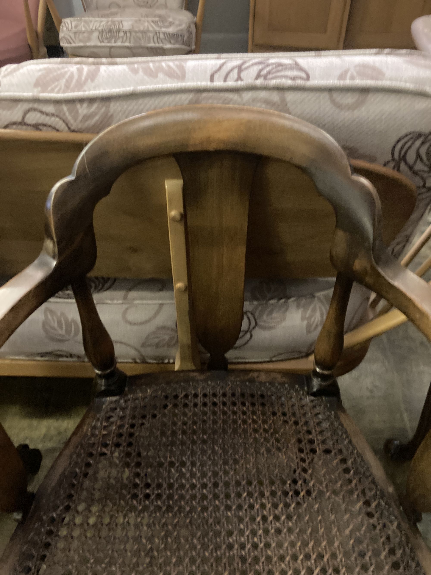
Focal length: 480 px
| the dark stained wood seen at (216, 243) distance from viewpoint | 733mm |
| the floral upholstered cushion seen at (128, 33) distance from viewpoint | 1787mm |
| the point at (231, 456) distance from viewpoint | 700mm |
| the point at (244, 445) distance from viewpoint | 708mm |
